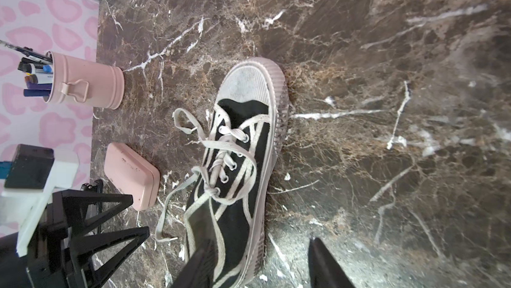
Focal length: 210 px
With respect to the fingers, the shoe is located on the left.
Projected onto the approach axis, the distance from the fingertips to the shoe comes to 11cm.
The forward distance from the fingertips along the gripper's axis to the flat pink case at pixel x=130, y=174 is 24cm.
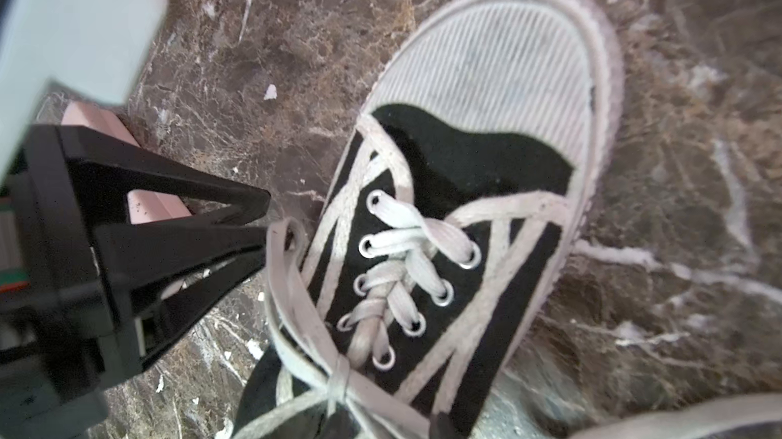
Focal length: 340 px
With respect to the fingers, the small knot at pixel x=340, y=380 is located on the left.
